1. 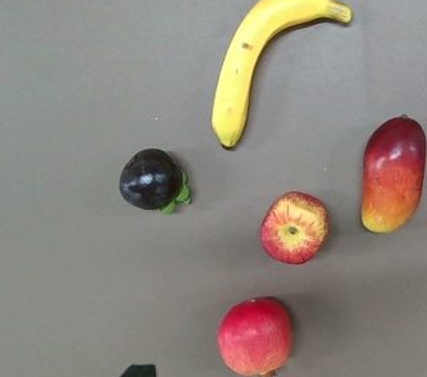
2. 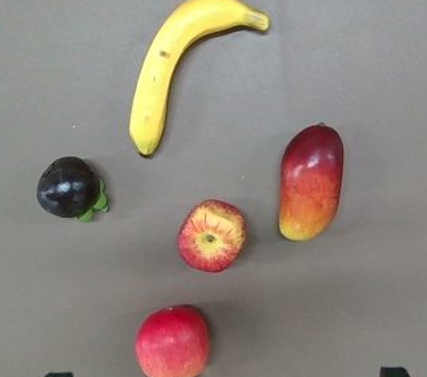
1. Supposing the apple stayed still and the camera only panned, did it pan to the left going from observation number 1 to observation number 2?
No
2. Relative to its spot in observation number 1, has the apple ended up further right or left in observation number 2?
Left
